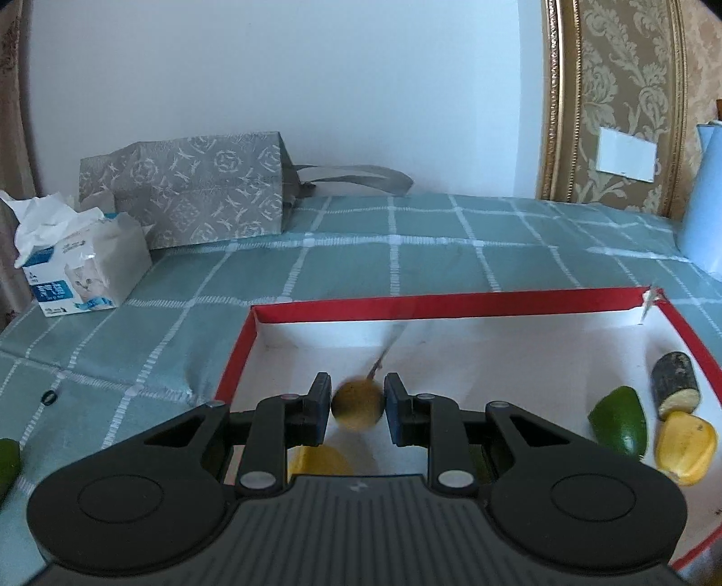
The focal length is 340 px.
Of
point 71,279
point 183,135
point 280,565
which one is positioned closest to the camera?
point 280,565

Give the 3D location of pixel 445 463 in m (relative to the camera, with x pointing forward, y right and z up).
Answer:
(0.066, 0.019, -0.035)

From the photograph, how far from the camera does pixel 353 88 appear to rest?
53.3 cm

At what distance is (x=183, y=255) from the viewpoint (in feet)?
1.158

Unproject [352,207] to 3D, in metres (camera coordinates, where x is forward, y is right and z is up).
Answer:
(0.438, -0.009, 0.124)

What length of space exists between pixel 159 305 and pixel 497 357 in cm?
28.4

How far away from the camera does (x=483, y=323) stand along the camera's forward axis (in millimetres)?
213

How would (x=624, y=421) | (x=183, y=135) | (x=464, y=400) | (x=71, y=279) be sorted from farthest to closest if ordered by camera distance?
(x=183, y=135) → (x=71, y=279) → (x=464, y=400) → (x=624, y=421)

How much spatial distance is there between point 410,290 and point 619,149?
1.904 feet

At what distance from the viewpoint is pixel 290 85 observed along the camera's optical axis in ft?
1.738

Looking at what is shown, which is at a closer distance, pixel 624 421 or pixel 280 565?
pixel 280 565

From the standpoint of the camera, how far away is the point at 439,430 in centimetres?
8.0

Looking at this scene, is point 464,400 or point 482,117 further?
point 482,117

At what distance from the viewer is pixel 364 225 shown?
38.5cm

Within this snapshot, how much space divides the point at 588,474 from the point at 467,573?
1.42 inches

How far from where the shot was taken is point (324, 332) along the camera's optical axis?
0.702 ft

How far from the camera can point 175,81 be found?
50.7 cm

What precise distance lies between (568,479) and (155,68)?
0.823 m

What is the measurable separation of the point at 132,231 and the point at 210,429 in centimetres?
32.0

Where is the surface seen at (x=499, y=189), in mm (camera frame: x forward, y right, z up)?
(627, 289, 227)

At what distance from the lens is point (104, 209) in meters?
0.290

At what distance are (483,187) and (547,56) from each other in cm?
30.5

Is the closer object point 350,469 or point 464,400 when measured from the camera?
point 350,469
